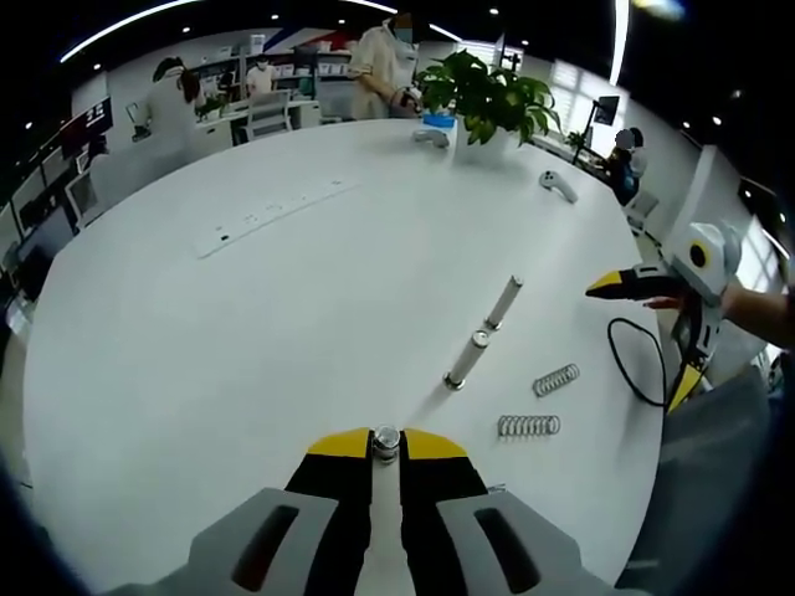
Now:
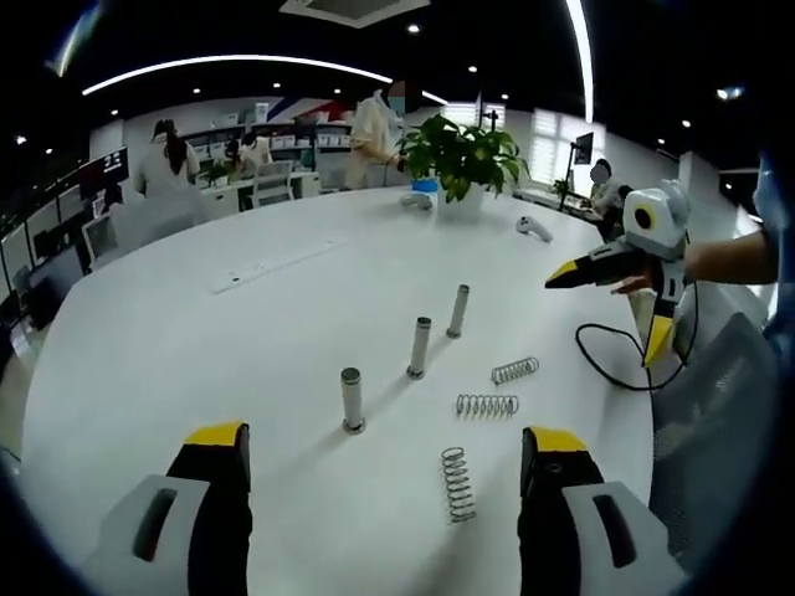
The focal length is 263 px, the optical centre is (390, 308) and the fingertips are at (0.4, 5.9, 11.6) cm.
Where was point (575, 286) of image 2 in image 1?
[615, 298]
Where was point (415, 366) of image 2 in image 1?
[455, 376]
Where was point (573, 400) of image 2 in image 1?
[602, 412]
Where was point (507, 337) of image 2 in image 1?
[542, 328]
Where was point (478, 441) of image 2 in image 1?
[519, 469]
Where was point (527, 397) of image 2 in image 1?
[565, 414]
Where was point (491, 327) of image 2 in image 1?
[525, 313]
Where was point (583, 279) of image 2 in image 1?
[623, 294]
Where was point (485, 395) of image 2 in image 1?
[527, 415]
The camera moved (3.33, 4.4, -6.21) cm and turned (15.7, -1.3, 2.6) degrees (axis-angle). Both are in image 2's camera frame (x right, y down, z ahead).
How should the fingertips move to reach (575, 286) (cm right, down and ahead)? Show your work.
In image 1: (615, 298)
Lens distortion: too large to triangulate
Depth ≈ 25.1 cm
Right of the camera ≈ 21.7 cm
Down from the camera ≈ -2.6 cm
From the fingertips = (right, down, depth) − fingertips = (21.7, -2.6, 25.1) − (0.4, 5.9, 11.6) = (21.3, -8.5, 13.5) cm
Between the fingers? no
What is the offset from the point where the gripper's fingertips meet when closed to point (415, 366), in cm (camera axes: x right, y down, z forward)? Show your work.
In image 1: (455, 376)
Lens distortion: small
Corrected for the turn = (455, 376) rotated by (-15.7, 1.3, -2.6) degrees = (475, 458)
Shift in y = 458 − 366 = 92 px
Pixels from centre = 458 − 308 = 150 px
Depth = (focal length × move down − pixels from centre × move ahead) / shift = (263 × 4.4 − 150 × (-6.21)) / 92 = (1157.2 − (-931.5)) / 92 = 2088.7 / 92 = 22.7 cm
Right of the camera ≈ 2.2 cm
Down from the camera ≈ 5.2 cm
From the fingertips = (right, down, depth) − fingertips = (2.2, 5.2, 22.7) − (0.4, 5.9, 11.6) = (1.8, -0.7, 11.1) cm
Between the fingers? no
